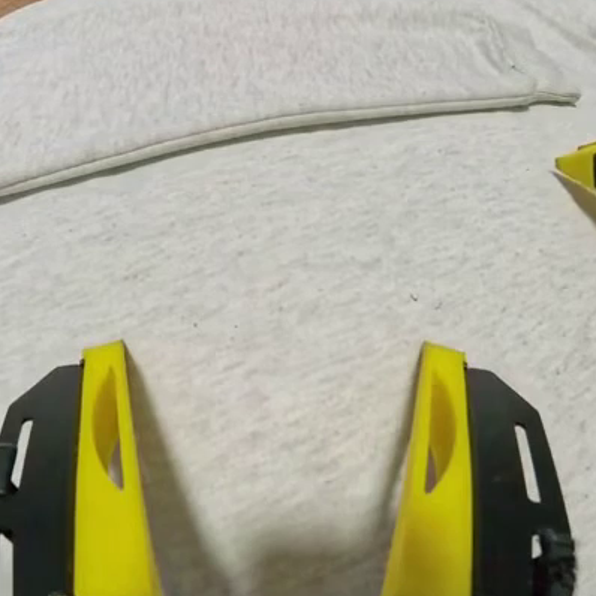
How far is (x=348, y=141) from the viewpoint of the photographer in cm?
28.4

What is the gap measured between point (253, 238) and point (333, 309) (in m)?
0.061

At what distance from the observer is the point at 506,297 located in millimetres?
226

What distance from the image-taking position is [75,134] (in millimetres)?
265

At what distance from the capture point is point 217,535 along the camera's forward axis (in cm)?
15.7

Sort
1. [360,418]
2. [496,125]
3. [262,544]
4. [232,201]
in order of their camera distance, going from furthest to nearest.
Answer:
[496,125]
[232,201]
[360,418]
[262,544]

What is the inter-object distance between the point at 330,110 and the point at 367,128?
3.0cm

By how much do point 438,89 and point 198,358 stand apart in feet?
0.913

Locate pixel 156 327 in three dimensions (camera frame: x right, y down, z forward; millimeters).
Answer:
(-71, 14, 206)

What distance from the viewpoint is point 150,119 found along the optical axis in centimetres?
27.6

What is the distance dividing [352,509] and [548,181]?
0.874 feet

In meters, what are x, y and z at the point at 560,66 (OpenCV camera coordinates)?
(0.279, -0.253, 0.371)

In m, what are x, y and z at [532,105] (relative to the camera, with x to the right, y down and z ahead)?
(0.209, -0.176, 0.331)

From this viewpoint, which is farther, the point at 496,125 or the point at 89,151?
the point at 496,125

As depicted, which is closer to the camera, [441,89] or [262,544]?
[262,544]

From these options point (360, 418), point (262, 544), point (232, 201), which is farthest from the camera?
point (232, 201)

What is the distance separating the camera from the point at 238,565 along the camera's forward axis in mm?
151

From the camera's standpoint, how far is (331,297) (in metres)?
0.220

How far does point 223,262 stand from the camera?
22.8 cm

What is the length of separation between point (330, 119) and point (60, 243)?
19.5 centimetres

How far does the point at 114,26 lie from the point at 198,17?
0.084m

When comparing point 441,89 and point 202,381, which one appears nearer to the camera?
point 202,381

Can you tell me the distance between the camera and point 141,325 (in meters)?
0.206
